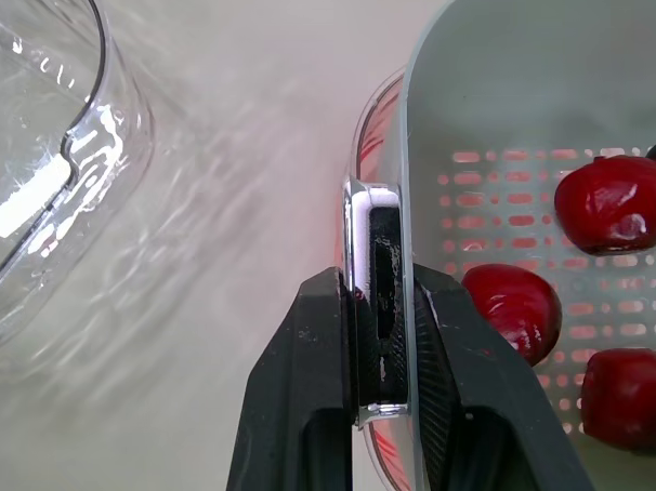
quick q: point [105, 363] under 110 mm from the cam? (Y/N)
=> N
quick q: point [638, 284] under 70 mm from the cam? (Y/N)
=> N
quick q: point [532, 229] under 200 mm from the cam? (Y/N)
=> Y
